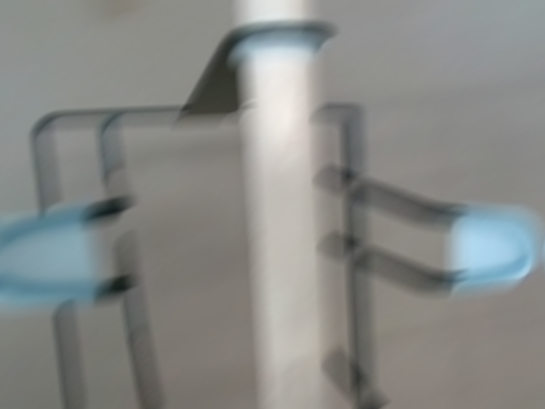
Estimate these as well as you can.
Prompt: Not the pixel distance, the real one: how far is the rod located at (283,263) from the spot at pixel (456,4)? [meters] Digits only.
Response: 0.29

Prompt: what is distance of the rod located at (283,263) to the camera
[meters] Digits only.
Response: 0.13

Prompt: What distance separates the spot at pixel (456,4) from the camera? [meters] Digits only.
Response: 0.38

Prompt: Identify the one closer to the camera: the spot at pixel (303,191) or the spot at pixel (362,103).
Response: spot at pixel (303,191)

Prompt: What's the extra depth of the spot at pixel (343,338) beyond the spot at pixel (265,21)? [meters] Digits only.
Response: 0.29

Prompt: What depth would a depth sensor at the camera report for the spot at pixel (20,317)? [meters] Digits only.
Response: 0.43

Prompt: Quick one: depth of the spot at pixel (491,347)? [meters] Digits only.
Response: 0.41

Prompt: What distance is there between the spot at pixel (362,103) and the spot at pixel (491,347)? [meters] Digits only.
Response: 0.17

